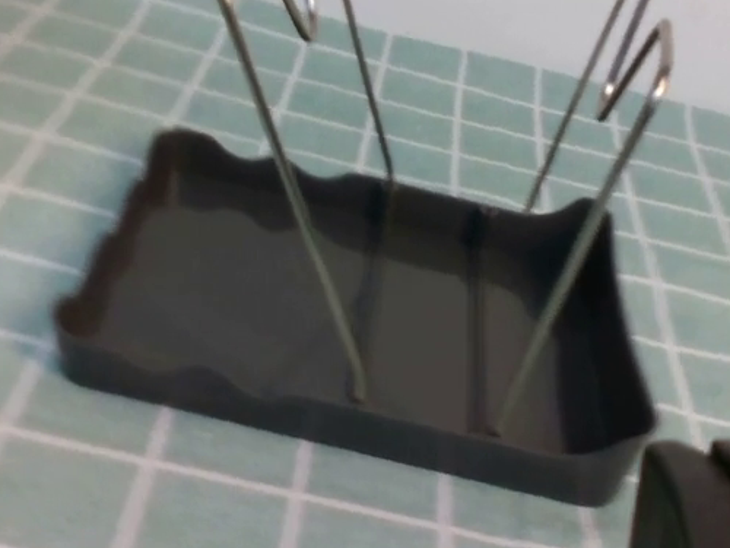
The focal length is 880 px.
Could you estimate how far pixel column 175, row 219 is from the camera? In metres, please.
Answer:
It's about 0.394 metres away.
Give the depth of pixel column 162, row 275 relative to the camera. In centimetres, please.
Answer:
Depth: 36.8 centimetres.
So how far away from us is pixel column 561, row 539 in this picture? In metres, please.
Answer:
Around 0.316 metres.
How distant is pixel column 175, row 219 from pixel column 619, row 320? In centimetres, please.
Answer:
~19.5 centimetres
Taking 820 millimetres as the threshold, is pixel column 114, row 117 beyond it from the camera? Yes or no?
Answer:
no
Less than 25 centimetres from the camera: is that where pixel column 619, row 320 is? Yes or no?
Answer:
no
